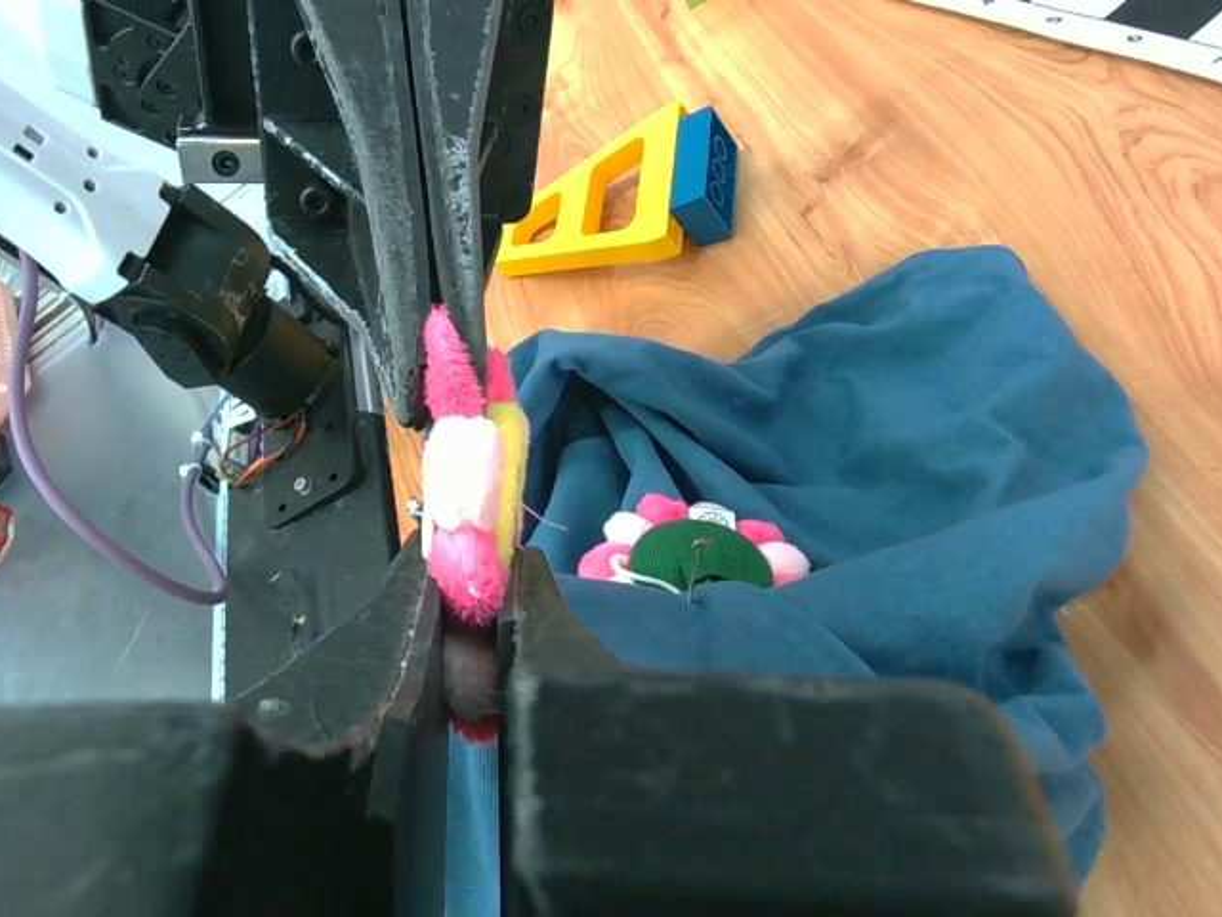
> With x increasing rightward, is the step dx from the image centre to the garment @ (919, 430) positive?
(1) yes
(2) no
1
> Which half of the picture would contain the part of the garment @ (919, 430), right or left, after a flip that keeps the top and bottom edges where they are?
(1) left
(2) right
1
